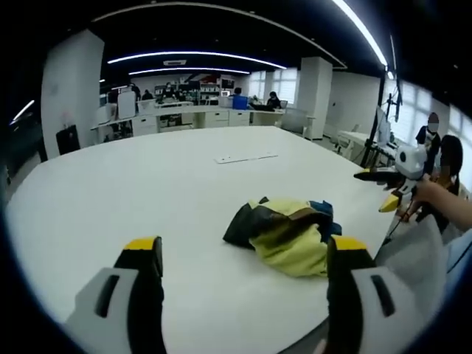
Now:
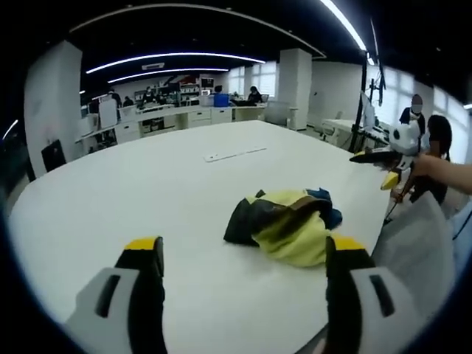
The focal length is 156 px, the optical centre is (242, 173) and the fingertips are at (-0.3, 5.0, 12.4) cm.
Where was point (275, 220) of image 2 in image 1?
[272, 227]
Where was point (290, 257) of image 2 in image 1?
[282, 265]
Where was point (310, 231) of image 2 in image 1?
[305, 242]
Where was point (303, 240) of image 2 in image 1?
[297, 249]
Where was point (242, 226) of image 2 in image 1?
[242, 229]
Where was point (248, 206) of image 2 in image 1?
[250, 210]
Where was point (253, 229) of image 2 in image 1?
[252, 233]
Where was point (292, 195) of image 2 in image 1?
[293, 205]
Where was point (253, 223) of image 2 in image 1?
[253, 228]
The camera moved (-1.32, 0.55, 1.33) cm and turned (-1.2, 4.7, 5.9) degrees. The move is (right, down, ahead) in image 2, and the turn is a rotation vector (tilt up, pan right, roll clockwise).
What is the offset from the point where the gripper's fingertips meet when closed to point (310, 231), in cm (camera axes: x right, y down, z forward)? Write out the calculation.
Match in image 1: (305, 242)
Lens distortion: too large to triangulate
Depth by eye ≈ 23.2 cm
Right of the camera ≈ 11.3 cm
Down from the camera ≈ 9.6 cm
Offset = (right, down, depth) - fingertips = (11.3, 9.6, 23.2) - (-0.3, 5.0, 12.4) = (11.6, 4.6, 10.8) cm
Would closing now pinch that exact spot? no
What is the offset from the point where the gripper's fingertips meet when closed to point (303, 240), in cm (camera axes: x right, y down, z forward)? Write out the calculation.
Match in image 1: (297, 249)
Lens distortion: too large to triangulate
Depth by eye ≈ 22.6 cm
Right of the camera ≈ 10.0 cm
Down from the camera ≈ 10.9 cm
Offset = (right, down, depth) - fingertips = (10.0, 10.9, 22.6) - (-0.3, 5.0, 12.4) = (10.3, 5.9, 10.2) cm
Would closing now pinch that exact spot? no
